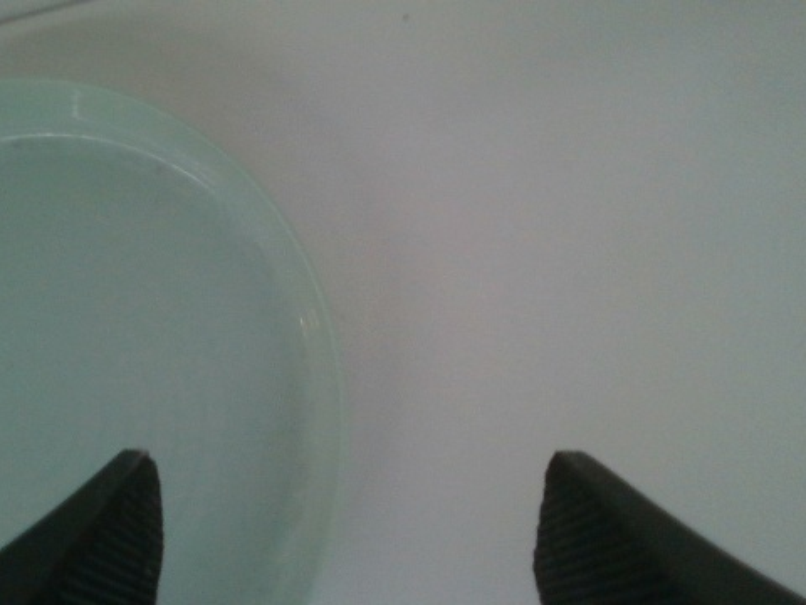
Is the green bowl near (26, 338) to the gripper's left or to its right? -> left
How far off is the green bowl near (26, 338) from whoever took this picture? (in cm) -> 21.9 centimeters
